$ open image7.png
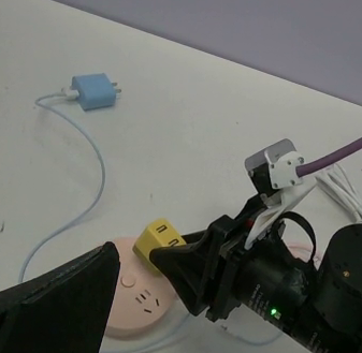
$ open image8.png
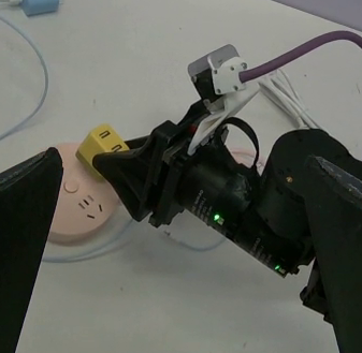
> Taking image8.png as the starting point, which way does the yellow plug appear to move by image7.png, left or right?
Right.
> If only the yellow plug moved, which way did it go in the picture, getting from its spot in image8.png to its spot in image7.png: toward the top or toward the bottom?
Toward the bottom.
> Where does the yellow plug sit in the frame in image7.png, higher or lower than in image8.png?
Lower.
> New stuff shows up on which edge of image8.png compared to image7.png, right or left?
Right.
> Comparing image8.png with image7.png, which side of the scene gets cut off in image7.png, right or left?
Right.
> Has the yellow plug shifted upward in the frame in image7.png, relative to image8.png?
No.
